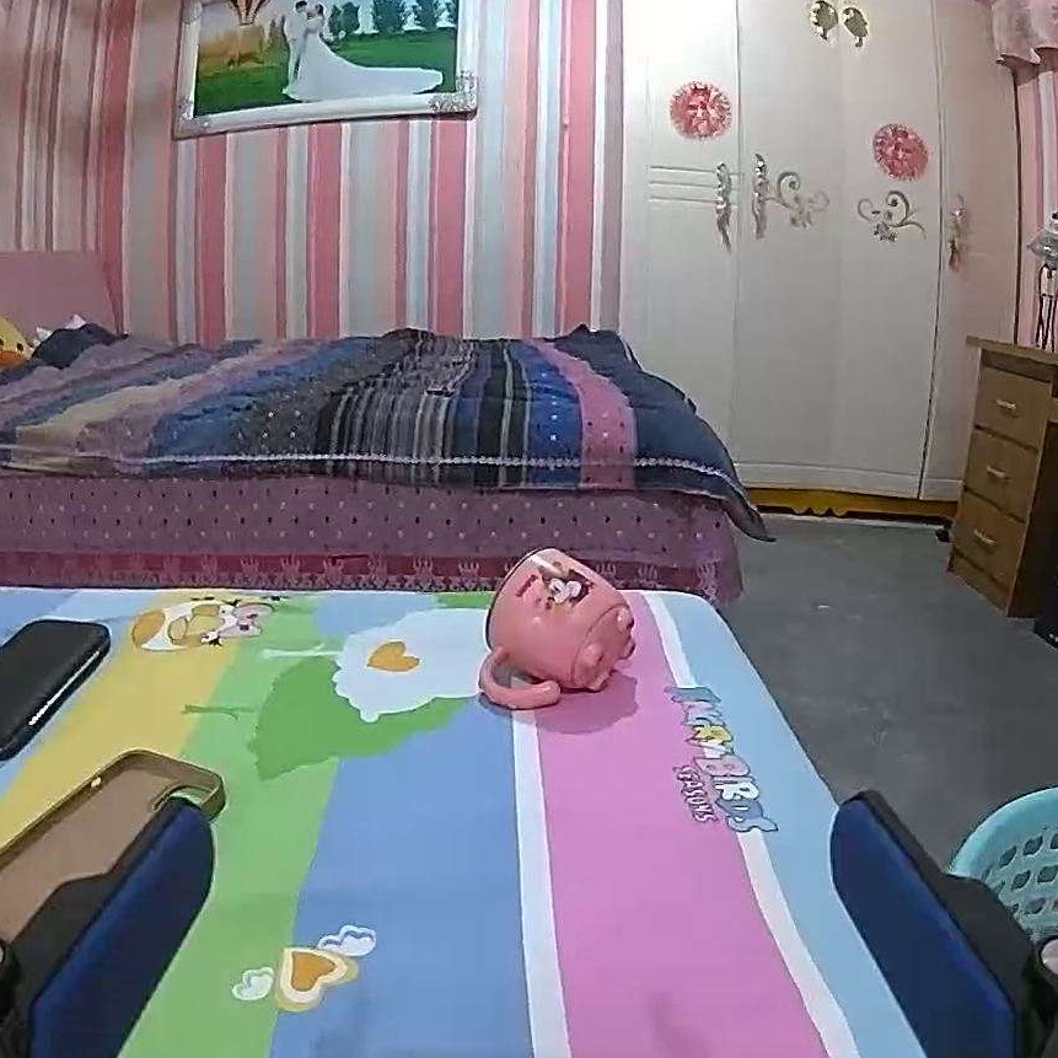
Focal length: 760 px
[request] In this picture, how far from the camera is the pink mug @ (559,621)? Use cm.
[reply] About 45cm.
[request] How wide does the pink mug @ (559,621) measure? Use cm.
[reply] About 9cm.
